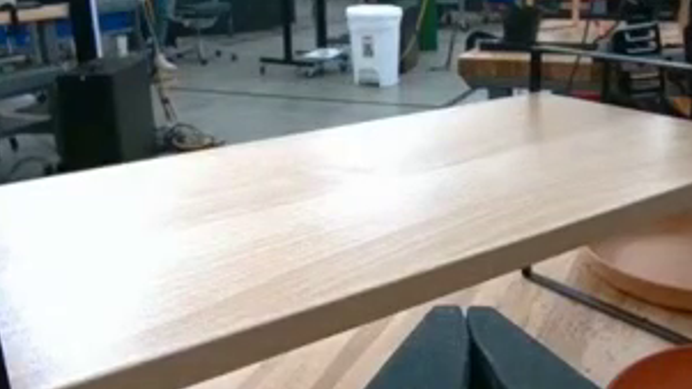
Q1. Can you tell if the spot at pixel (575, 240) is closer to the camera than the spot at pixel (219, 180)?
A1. yes

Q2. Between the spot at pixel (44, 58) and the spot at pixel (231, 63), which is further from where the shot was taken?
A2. Probably the spot at pixel (231, 63).

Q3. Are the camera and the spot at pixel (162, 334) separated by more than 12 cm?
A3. yes

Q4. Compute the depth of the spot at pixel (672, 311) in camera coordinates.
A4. Depth: 51.8 cm.

